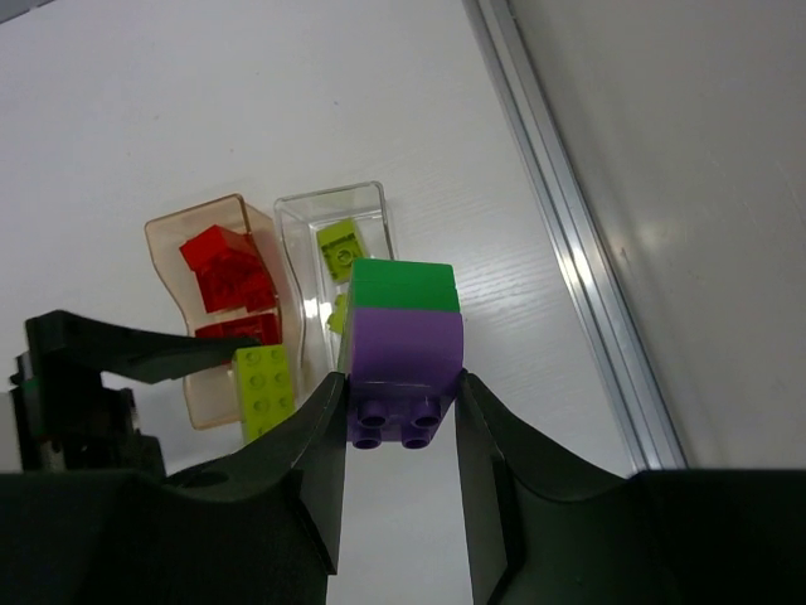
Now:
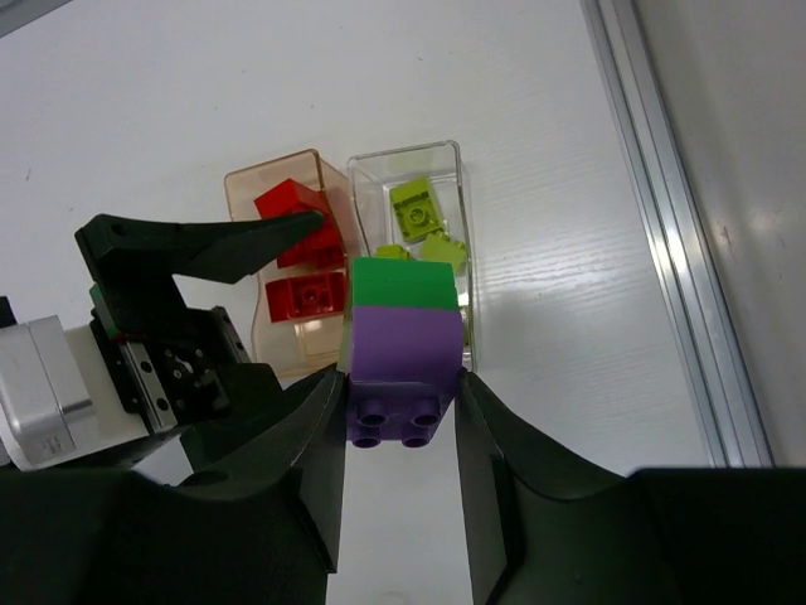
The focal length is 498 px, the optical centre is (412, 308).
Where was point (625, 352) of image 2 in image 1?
[548, 368]
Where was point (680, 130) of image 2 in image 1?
[578, 164]
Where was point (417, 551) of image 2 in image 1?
[369, 585]
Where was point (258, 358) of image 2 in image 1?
[191, 403]
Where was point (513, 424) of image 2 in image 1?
on the gripper
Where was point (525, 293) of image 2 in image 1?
hidden
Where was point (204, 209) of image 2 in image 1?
[123, 257]
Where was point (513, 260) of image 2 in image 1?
hidden
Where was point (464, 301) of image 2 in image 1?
hidden
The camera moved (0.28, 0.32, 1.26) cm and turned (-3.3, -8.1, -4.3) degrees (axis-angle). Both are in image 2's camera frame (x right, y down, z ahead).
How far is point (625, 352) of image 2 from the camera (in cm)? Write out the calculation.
In image 1: (548, 368)
Lens distortion: small
Without the rotation = (548, 368) rotated by (3.3, 8.1, 4.3) degrees = (622, 354)
Parallax in x = 622 - 625 = -3 px, too small to triangulate
Estimated depth ~ 36.4 cm
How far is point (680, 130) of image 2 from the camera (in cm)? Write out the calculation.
In image 1: (578, 164)
Lens distortion: small
Without the rotation = (578, 164) rotated by (3.3, 8.1, 4.3) degrees = (677, 139)
Parallax in y = 139 - 130 = 9 px, too small to triangulate
Estimated depth ~ 35.8 cm
